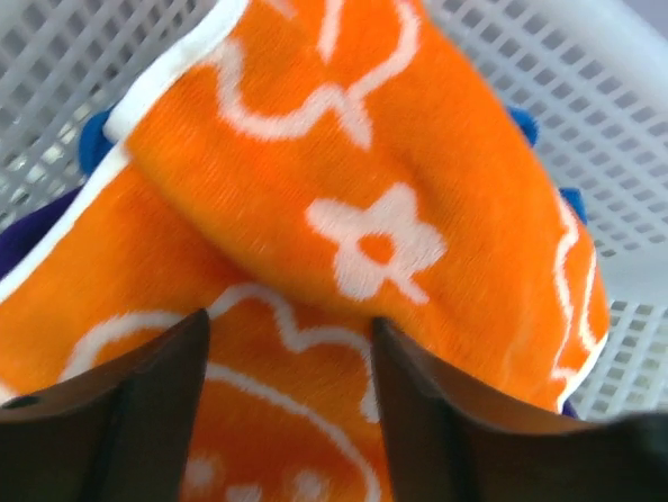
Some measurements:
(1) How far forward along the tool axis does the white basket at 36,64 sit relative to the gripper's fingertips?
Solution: Close to 6.1 centimetres.
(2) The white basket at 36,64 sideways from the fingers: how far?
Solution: Best guess: 8.4 centimetres to the left.
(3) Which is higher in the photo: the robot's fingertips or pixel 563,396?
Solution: The robot's fingertips are higher in the photo.
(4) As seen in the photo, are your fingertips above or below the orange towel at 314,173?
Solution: In the photo, the fingertips are below the orange towel at 314,173.
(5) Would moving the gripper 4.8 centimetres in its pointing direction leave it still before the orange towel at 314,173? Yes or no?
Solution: No
